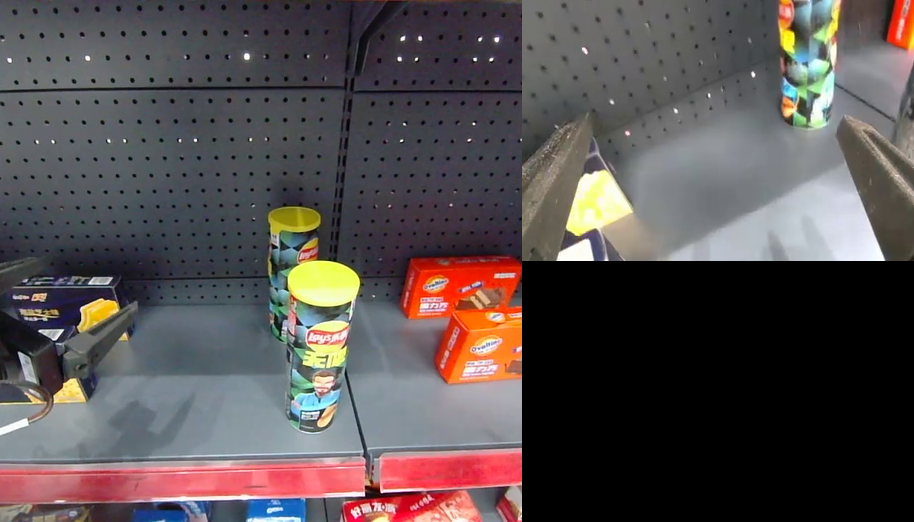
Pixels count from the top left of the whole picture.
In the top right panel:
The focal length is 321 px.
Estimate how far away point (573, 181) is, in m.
0.105
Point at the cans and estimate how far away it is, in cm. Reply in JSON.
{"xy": [809, 48], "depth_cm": 33.0}
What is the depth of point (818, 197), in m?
0.342
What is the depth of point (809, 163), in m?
0.375
